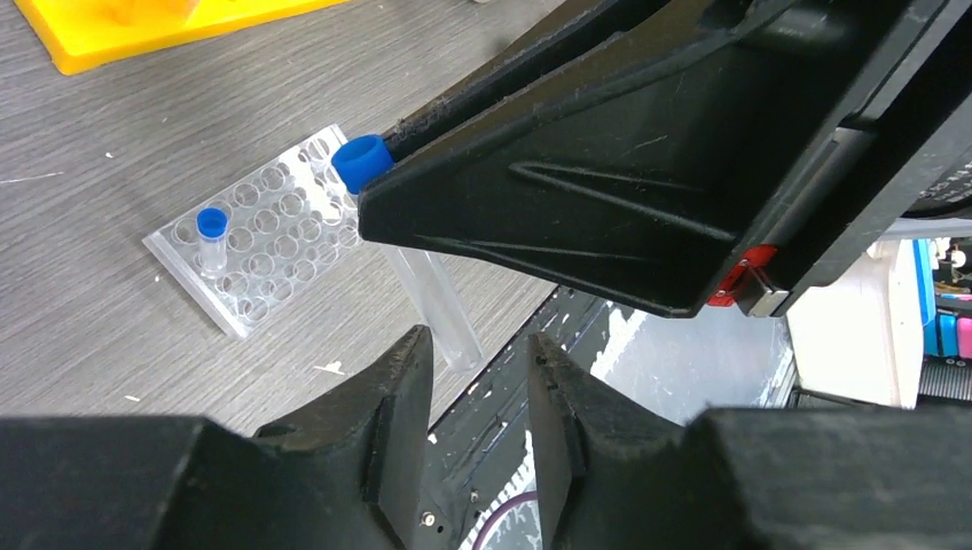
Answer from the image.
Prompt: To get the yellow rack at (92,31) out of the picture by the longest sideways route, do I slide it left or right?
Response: right

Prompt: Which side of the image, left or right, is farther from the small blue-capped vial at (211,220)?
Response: right

